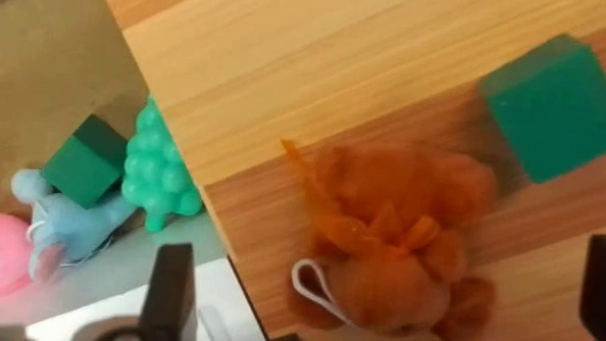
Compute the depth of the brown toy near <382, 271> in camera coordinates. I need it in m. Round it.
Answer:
around 0.21 metres
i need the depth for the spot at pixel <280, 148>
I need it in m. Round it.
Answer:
around 0.24 metres
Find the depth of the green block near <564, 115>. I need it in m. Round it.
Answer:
around 0.19 metres
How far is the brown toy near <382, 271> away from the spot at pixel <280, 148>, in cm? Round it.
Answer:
around 5 centimetres
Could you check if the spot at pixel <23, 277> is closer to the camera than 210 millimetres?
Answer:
no
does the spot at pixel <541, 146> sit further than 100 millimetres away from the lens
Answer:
yes
